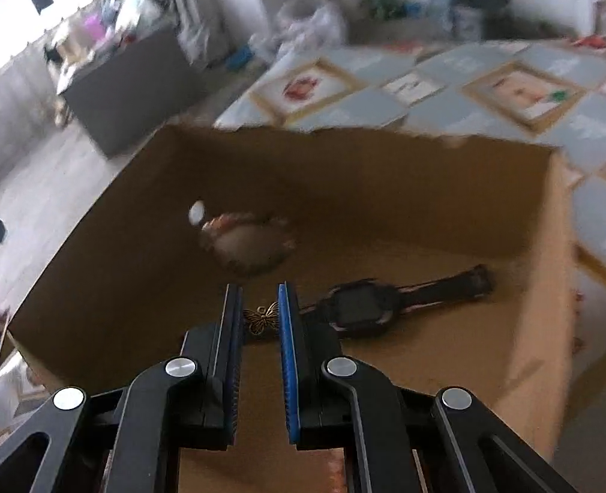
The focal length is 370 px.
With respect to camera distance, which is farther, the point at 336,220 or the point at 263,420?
the point at 336,220

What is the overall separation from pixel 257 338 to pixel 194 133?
174mm

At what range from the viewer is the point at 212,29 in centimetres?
153.7

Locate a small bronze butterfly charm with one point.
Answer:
(261, 315)

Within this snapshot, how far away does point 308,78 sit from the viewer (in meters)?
0.481

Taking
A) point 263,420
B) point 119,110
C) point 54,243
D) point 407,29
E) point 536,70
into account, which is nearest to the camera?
point 263,420

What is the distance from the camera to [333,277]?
284 millimetres

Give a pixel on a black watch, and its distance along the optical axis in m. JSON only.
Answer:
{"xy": [383, 299], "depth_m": 0.243}

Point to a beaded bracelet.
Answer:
(248, 242)

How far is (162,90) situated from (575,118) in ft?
4.758

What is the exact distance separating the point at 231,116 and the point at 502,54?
0.397m

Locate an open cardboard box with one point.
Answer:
[551,293]

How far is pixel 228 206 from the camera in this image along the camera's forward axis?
0.347 metres

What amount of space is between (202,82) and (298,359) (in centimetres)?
157.3

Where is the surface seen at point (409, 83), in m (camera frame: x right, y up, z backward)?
(0.138, 0.199, -0.418)

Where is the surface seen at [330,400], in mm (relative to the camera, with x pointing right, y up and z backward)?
(7, -34, -76)

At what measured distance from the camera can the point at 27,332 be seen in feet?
0.653

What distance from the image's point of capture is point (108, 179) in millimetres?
1306

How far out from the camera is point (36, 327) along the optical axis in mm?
207

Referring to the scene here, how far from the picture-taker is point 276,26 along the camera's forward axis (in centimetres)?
148.1

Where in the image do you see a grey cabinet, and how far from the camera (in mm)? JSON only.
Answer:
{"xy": [131, 89], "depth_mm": 1259}

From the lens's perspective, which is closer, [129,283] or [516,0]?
[129,283]
